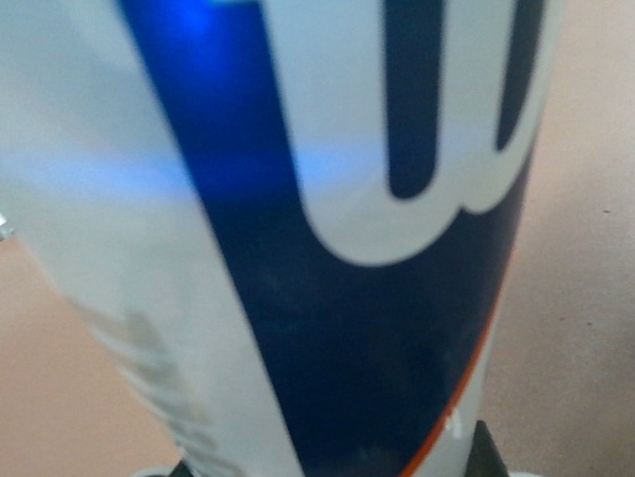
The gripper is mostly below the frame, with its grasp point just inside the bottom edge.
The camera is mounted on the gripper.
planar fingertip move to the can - 0.1 cm to the left; 8.2 cm up
